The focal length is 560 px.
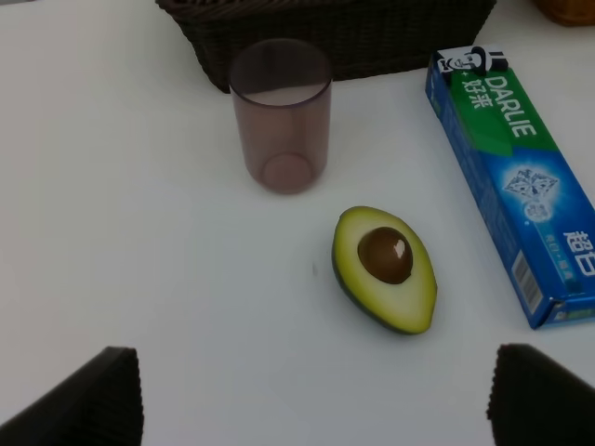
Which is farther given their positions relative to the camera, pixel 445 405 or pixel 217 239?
pixel 217 239

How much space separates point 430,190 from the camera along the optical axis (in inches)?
16.89

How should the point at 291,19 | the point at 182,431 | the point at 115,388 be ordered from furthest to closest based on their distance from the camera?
1. the point at 291,19
2. the point at 182,431
3. the point at 115,388

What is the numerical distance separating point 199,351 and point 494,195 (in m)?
0.220

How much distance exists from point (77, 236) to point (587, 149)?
1.302 ft

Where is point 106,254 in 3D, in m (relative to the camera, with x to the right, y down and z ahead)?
(-0.132, 0.024, 0.394)

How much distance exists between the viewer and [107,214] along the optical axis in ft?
1.358

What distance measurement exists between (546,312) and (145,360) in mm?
248

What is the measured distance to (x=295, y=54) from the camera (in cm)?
37.4

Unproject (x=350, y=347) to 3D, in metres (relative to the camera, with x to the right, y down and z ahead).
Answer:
(0.034, 0.081, 0.361)

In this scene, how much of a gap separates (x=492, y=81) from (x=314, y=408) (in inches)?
10.98

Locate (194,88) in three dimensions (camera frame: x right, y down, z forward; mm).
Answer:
(-89, -114, 494)

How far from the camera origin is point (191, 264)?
1.279ft

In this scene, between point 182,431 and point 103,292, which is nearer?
point 182,431

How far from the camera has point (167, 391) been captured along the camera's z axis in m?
0.343

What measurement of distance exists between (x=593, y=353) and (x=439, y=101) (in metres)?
0.220

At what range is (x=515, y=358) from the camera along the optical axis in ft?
0.365

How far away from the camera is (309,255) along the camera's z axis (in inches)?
15.58

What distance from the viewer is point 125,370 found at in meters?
0.108

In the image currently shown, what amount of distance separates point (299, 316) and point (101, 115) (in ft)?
0.803

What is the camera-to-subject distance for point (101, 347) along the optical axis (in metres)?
0.357

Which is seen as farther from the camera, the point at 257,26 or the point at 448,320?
the point at 257,26

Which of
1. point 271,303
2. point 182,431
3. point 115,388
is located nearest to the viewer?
point 115,388
